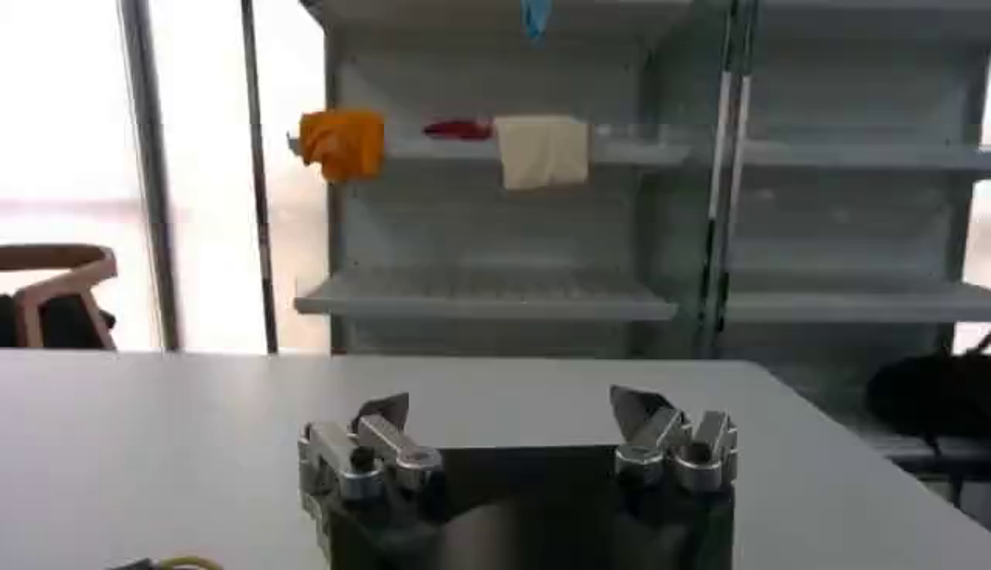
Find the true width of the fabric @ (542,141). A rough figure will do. ~0.2 m
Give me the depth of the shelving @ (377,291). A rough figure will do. ~1.3 m
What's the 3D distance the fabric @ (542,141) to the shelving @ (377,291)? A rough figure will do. ~0.5 m
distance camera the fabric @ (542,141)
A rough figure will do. ~1.1 m
